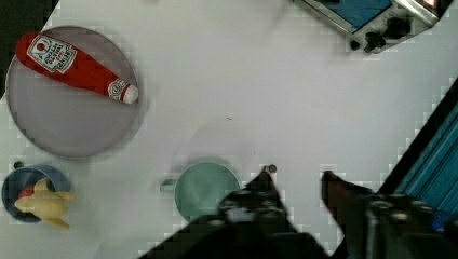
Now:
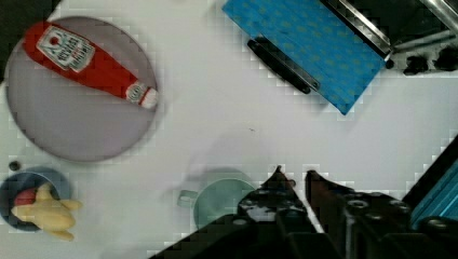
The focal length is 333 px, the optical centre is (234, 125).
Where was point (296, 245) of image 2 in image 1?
on the gripper
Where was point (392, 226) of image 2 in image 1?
on the gripper
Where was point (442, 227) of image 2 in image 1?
on the gripper
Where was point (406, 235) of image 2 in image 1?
on the gripper
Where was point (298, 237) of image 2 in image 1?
on the gripper
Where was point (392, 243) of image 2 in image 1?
on the gripper
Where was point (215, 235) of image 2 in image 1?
on the gripper
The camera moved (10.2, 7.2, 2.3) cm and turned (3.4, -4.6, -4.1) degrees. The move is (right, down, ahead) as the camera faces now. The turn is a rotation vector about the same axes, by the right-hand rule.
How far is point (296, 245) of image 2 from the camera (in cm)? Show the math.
Same point in image 1: it moves with the camera, so can't triangulate
Depth by eye ≈ 8.5 cm
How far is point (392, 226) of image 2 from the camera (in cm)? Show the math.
Same point in image 1: it moves with the camera, so can't triangulate
Depth by eye ≈ 10.5 cm
